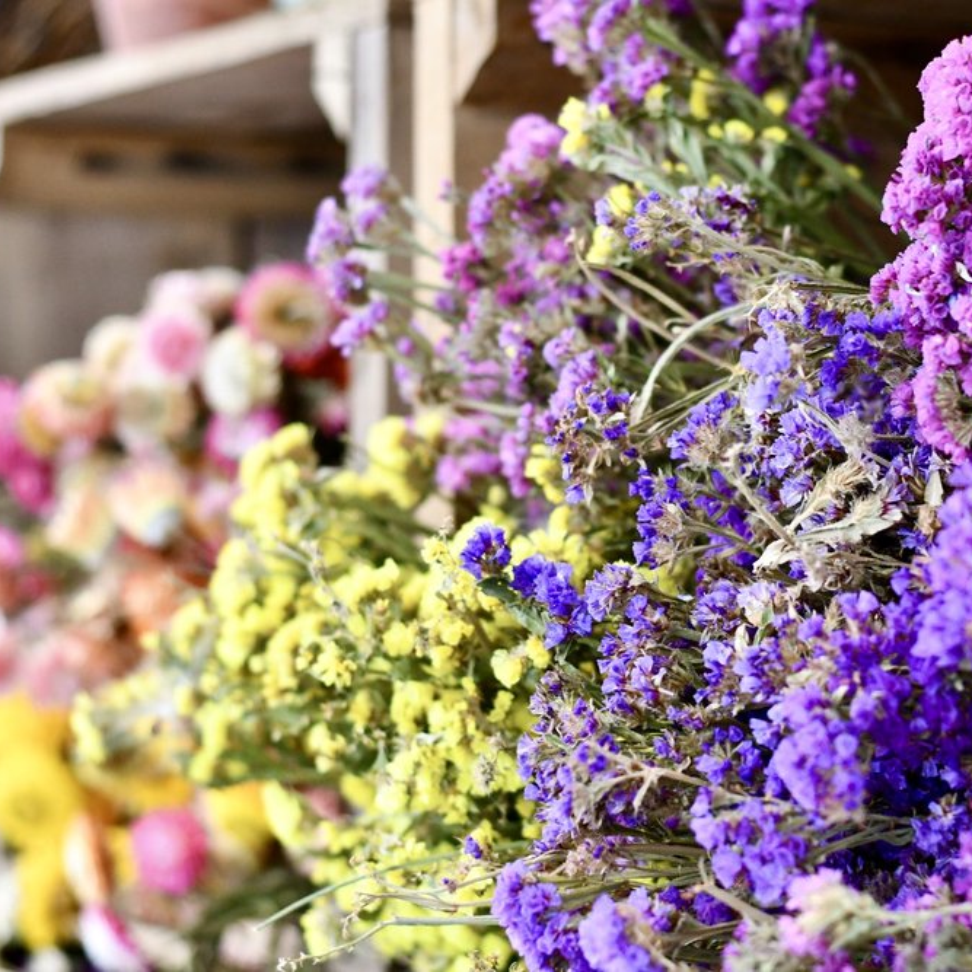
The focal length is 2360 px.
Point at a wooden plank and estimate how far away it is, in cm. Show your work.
Pixel: (169, 172)
Opposite edges: (3, 169), (341, 172)
Apparent size = √((341 − 3)² + (172 − 169)²) = 338 px
Actual size ≈ 19.0 cm
Depth = focal length × actual size / apparent size = 2360 × 19.0 / 338 = 132.7 cm
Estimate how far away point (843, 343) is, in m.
0.805
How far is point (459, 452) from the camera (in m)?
0.962
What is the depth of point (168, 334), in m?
1.213
